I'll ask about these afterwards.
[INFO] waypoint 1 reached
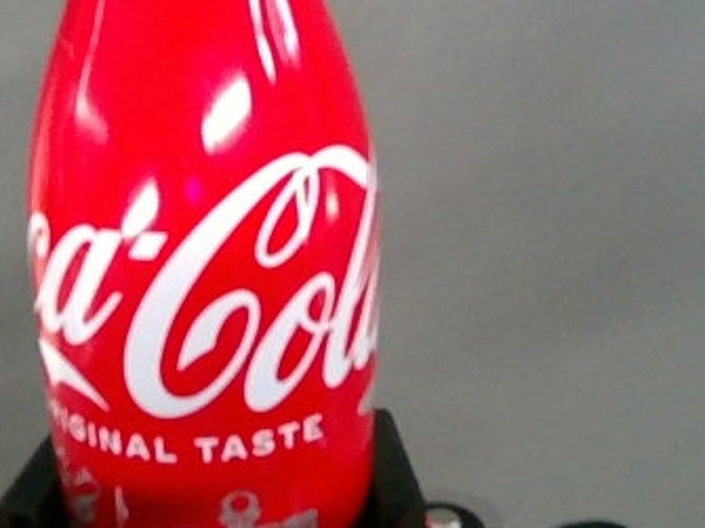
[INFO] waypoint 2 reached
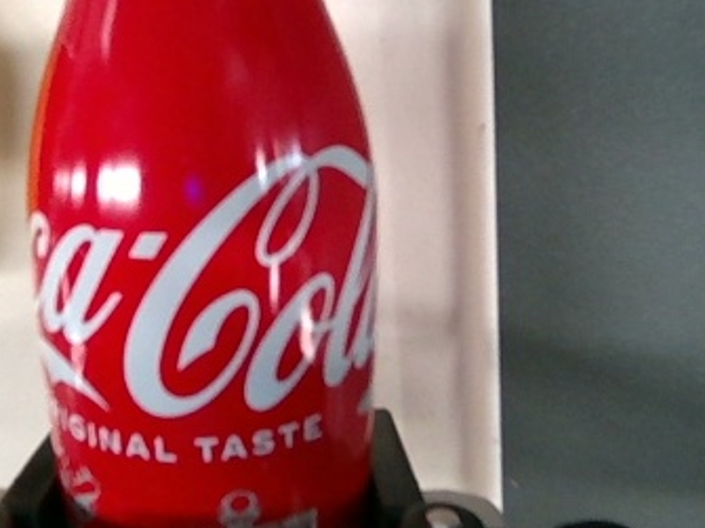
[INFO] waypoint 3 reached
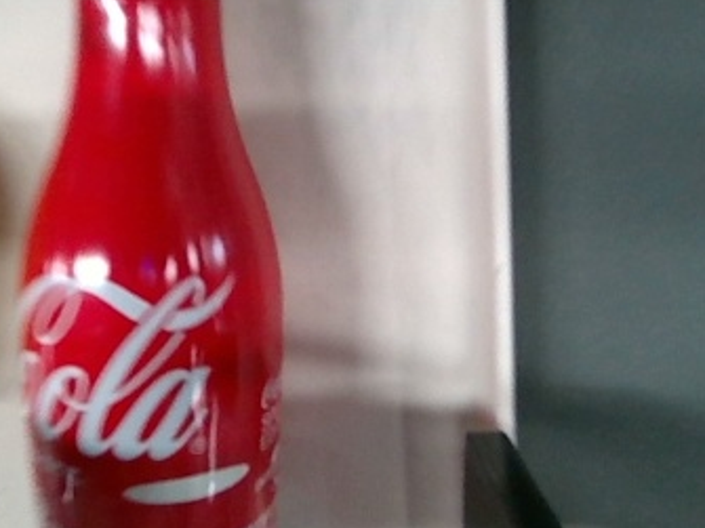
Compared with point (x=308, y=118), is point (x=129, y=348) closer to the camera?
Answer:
yes
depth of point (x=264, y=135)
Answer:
180 mm
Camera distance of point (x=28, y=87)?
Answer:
185 mm
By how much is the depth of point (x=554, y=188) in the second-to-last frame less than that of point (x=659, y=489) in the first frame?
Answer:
181 mm
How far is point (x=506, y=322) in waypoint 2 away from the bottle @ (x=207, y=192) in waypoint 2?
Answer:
112 mm
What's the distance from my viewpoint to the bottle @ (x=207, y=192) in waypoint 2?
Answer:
97 mm
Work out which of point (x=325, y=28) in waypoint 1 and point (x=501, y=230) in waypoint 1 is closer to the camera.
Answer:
point (x=325, y=28) in waypoint 1
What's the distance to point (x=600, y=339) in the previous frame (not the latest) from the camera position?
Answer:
190 mm
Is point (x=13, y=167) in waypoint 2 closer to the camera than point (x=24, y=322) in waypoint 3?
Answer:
no
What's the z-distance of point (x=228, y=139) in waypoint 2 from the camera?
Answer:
96 mm
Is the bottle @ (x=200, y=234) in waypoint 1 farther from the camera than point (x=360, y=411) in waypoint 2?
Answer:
no
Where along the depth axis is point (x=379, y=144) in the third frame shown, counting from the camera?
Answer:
177 mm
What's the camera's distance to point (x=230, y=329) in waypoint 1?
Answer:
106 mm
